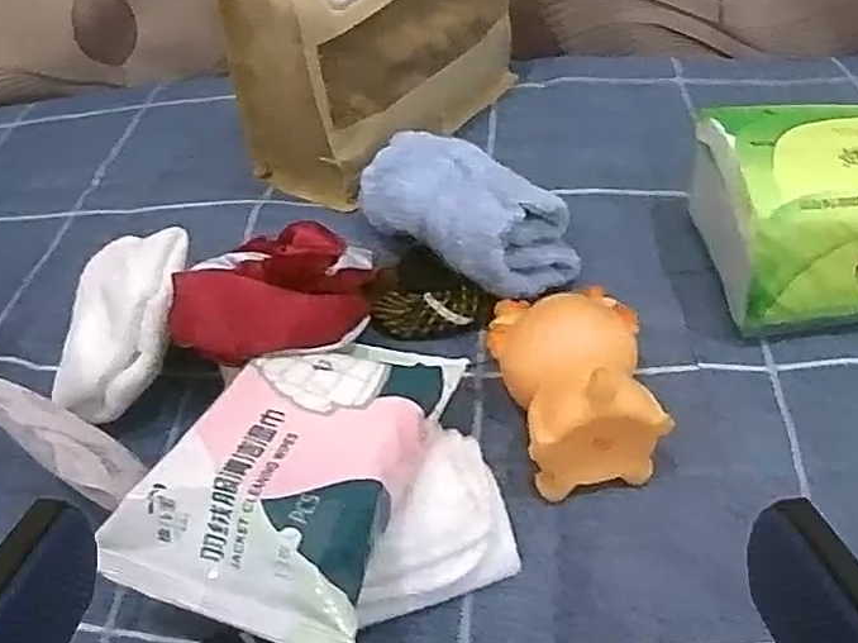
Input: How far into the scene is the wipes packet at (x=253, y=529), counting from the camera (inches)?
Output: Estimated at 8.1 inches.
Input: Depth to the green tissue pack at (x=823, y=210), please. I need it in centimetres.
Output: That's 27.8 centimetres.
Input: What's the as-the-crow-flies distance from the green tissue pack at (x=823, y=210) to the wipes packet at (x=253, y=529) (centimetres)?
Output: roughly 23.8 centimetres
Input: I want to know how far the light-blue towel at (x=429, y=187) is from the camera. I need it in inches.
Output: The camera is 13.6 inches from the light-blue towel at (x=429, y=187).
